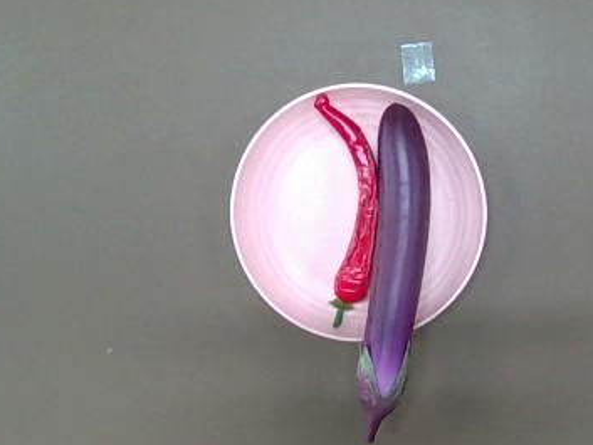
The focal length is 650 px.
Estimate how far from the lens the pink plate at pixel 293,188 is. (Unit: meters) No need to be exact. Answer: Maybe 0.51 m.
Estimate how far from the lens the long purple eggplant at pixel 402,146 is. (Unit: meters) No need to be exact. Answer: Maybe 0.46 m.
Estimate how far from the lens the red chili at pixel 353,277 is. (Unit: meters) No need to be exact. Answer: Maybe 0.50 m.
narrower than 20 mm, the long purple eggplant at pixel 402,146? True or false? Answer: false
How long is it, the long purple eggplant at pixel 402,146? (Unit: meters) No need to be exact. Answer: It's about 0.23 m long.
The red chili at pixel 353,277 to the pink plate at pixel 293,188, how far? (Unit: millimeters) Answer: My estimate is 86 mm.
